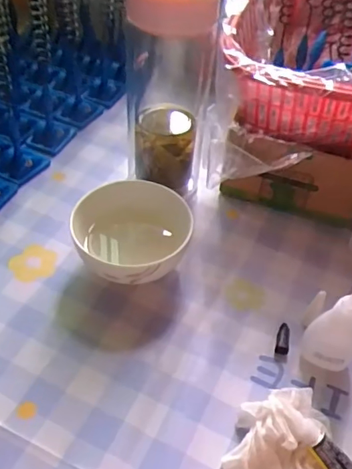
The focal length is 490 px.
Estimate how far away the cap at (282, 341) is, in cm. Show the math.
Edge pixels: (285, 323), (280, 355)
True span ≈ 2.4 cm
Span in pixels = √((285 - 280)² + (355 - 323)²) = 32 px
Depth = focal length × true span / span in pixels = 490 × 2.4 / 32 = 36.8 cm
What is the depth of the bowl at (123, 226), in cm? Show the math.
Edge pixels: (69, 228), (193, 228)
True span ≈ 9.2 cm
Span in pixels = 193 - 69 = 124 px
Depth = focal length × true span / span in pixels = 490 × 9.2 / 124 = 36.4 cm
